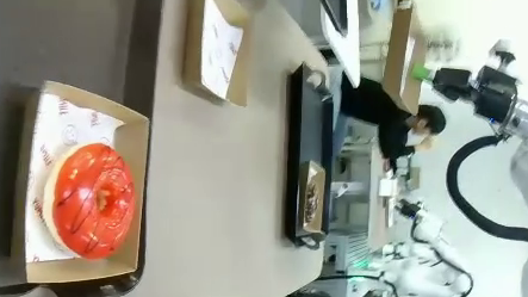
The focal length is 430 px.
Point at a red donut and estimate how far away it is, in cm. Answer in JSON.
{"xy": [89, 186], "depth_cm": 31.8}
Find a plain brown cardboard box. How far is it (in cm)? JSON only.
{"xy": [407, 26], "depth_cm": 56.0}
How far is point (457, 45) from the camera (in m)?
4.124
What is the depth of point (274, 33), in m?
0.783
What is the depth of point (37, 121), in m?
0.261
